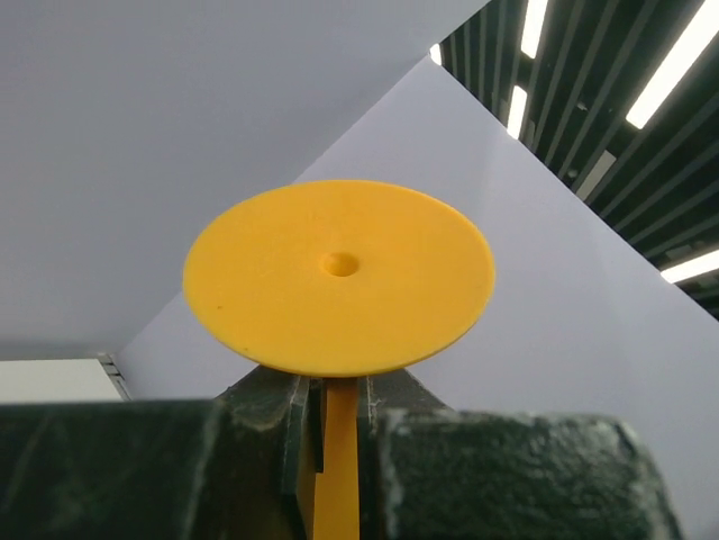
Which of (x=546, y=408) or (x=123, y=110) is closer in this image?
(x=123, y=110)

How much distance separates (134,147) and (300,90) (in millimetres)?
290

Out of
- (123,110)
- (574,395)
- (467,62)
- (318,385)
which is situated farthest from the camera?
(467,62)

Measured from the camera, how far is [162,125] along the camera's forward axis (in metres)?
0.62

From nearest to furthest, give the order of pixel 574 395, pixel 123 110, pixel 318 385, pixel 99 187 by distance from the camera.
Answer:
pixel 318 385
pixel 123 110
pixel 99 187
pixel 574 395

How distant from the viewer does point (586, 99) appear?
270.6 centimetres

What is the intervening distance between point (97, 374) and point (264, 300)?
0.93m

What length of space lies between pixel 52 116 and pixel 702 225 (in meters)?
3.24

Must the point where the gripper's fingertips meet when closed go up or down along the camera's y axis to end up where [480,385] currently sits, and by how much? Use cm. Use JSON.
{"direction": "down", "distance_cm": 19.3}

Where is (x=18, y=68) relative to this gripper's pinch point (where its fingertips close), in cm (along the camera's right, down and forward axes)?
(-35.9, -23.3, 30.8)

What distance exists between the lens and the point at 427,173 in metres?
0.90

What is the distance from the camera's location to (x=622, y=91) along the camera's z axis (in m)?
2.46

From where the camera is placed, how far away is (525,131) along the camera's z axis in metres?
3.46

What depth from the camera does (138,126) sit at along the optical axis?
1.971ft

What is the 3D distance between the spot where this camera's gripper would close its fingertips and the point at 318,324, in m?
0.05

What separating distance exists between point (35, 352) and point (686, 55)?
8.331 ft

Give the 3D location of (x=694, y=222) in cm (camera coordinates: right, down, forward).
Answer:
(204.4, -32.3, 268.8)

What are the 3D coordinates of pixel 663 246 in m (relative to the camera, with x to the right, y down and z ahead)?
(2.109, -0.194, 3.069)

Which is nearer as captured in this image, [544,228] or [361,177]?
[544,228]

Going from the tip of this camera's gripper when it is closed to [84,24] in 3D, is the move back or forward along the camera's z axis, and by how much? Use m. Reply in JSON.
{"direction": "forward", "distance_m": 0.317}

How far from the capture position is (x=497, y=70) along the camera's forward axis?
318.5cm

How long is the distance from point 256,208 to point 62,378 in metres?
0.86

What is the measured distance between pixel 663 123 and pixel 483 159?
2.14m

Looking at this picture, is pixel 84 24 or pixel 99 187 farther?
pixel 99 187

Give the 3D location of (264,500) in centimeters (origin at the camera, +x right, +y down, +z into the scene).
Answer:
(-1.2, 2.6, 5.0)

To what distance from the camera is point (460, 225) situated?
4.71 inches

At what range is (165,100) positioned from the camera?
599 mm
